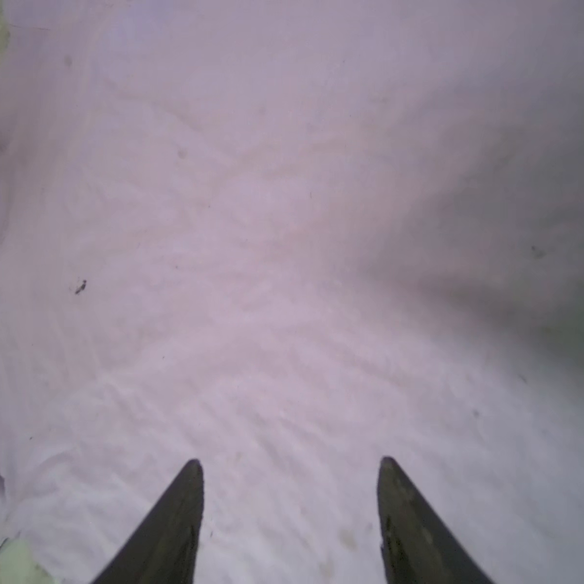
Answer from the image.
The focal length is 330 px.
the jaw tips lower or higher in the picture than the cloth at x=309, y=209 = Lower
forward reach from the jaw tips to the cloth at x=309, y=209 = 13 cm
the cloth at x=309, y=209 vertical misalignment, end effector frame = Up 4 cm
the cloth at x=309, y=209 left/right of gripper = Right
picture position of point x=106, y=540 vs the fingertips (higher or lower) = Lower
